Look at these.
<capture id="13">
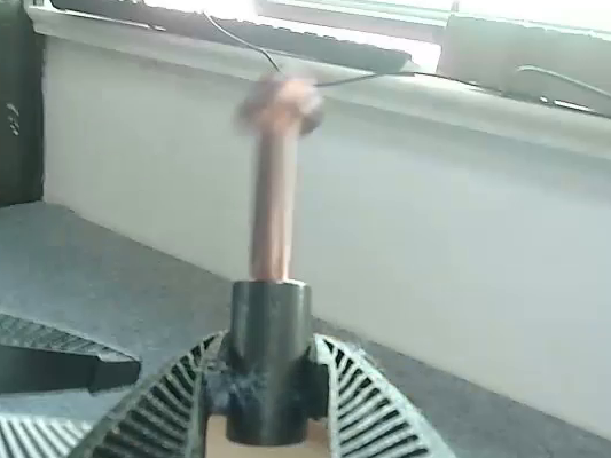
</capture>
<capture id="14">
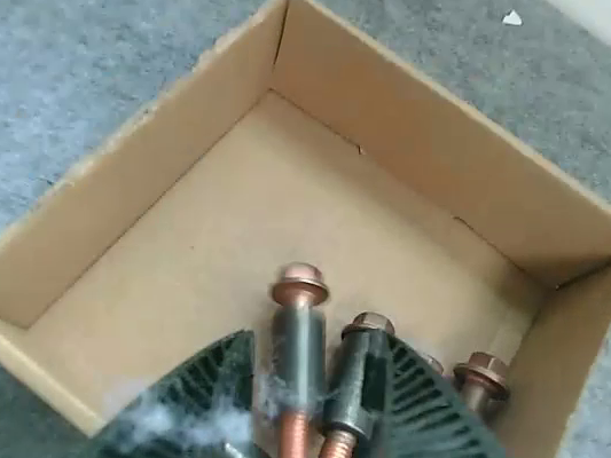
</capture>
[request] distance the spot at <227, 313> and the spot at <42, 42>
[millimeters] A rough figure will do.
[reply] 145 millimetres.
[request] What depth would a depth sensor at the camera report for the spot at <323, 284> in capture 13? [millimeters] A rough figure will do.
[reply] 566 millimetres.
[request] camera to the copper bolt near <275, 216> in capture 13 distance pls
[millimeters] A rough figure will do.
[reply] 118 millimetres.
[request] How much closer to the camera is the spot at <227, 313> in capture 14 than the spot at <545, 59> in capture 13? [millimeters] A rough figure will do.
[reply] 231 millimetres.
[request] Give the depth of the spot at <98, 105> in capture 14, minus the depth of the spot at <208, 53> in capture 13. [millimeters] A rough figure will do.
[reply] -332 millimetres.
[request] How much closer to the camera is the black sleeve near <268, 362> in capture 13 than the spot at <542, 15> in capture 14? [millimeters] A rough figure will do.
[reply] 181 millimetres.
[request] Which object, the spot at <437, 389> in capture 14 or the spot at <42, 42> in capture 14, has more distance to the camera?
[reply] The spot at <42, 42> in capture 14.
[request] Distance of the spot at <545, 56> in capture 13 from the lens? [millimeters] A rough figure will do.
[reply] 420 millimetres.
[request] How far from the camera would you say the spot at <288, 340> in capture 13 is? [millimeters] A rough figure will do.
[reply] 109 millimetres.
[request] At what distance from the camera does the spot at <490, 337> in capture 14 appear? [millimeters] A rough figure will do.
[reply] 204 millimetres.
